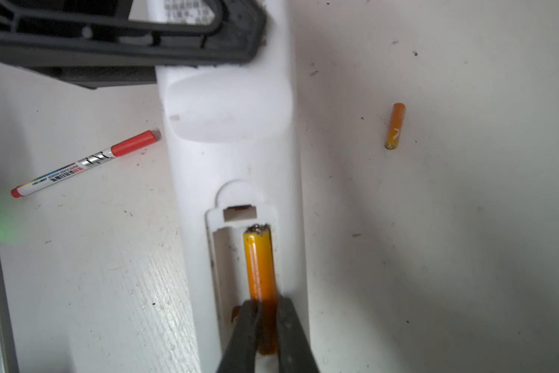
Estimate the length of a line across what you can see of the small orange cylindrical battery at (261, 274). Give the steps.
True span ≈ 4.5 cm
Opposite edges: (256, 224), (269, 354)
Span in pixels = sqrt((269 - 256)^2 + (354 - 224)^2) = 131 px
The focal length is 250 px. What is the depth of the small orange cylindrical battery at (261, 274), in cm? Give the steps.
Distance from the camera = focal length * true span / span in pixels = 250 * 4.5 / 131 = 8.6 cm
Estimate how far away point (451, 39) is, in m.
0.270
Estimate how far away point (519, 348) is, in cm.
18.2
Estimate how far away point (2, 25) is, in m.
0.065
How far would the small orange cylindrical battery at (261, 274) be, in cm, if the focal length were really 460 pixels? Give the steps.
Distance from the camera = focal length * true span / span in pixels = 460 * 4.5 / 131 = 15.8 cm
